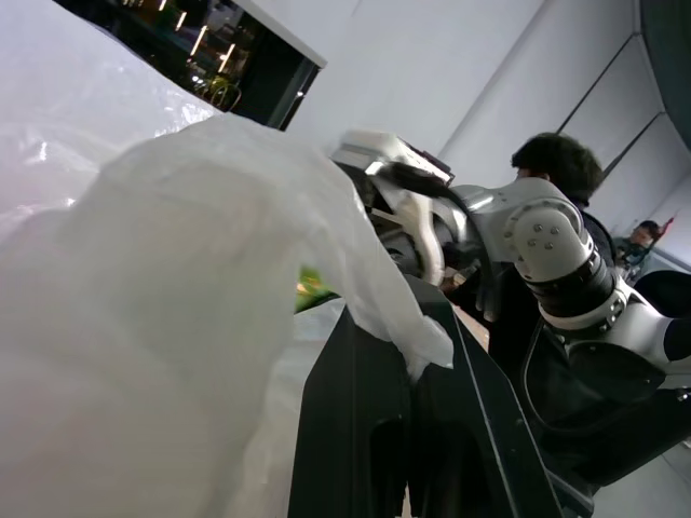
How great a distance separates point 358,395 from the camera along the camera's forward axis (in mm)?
60

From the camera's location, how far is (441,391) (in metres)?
0.06

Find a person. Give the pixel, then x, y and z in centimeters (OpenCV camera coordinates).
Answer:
(556,166), at (46.7, -21.3, 95.1)

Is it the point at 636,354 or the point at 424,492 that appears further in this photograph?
the point at 636,354

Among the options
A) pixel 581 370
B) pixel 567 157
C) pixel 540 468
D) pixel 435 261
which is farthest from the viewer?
pixel 567 157

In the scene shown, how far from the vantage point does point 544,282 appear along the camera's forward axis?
0.30 m

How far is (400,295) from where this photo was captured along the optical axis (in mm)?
70

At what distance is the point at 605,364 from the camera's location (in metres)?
0.32

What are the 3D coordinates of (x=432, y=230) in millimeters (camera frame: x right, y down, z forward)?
(48, -18, 241)

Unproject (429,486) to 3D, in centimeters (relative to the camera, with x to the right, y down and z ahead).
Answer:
(1.2, 3.2, 6.1)

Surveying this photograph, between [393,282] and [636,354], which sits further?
[636,354]

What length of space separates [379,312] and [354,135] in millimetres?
159

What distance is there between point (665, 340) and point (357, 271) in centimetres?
32.0

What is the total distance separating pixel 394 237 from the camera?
9.11 inches

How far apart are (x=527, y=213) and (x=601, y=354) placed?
13.1cm

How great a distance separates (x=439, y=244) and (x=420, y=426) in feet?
0.65

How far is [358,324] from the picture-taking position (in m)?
0.07

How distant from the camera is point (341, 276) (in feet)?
0.24
